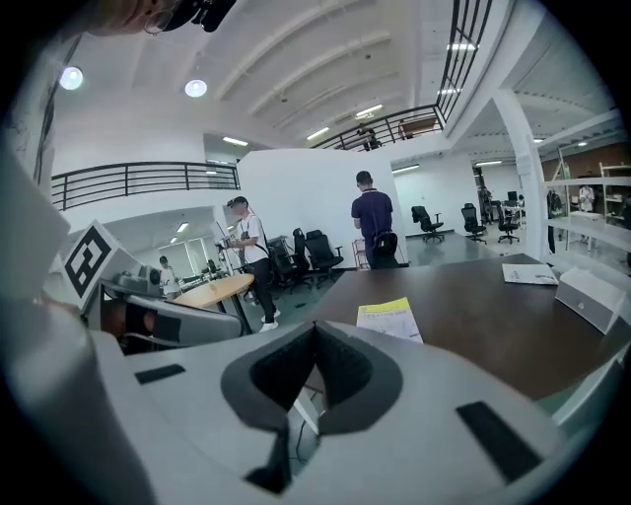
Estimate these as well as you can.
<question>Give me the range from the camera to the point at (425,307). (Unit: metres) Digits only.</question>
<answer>0.46</answer>
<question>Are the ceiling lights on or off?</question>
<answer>The ceiling lights are on.</answer>
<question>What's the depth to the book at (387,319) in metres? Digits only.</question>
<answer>0.46</answer>
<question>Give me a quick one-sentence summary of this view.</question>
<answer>A wrist or gripper camera looks out over a dark table with papers in a bright, high-ceilinged office, with people standing around and black office chairs in the background.</answer>
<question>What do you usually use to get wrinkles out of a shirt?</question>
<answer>A clothes iron</answer>
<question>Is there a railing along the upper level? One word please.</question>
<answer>Yes</answer>
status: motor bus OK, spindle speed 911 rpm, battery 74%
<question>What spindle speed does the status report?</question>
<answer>The spindle speed is 911 rpm.</answer>
